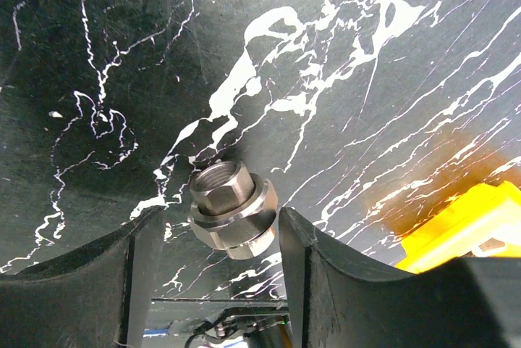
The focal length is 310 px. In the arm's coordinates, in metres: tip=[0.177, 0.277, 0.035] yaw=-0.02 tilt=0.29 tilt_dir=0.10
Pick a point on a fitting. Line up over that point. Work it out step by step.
Fitting: pixel (230, 206)
Going straight down, the gripper lands at: (219, 214)
Gap right in the image ≈ 0.004 m
Gap up in the image ≈ 0.012 m
Image right, in the arm's axes = (cos(yaw), sin(yaw)) = (cos(-0.02), sin(-0.02)) = (1.000, -0.020)
Image up, in the arm's axes = (-sin(yaw), cos(yaw)) = (0.020, 1.000)
Move = gap right × image right + gap up × image up = 0.004 × (1.000, -0.020) + 0.012 × (0.020, 1.000) = (0.004, 0.012) m
Goal = tip + move = (0.177, 0.277) + (0.004, 0.012) = (0.181, 0.289) m
Length of the move = √(0.004² + 0.012²) = 0.013 m
Lined up before moving (within 0.02 m)? 0.013 < 0.02, so yes
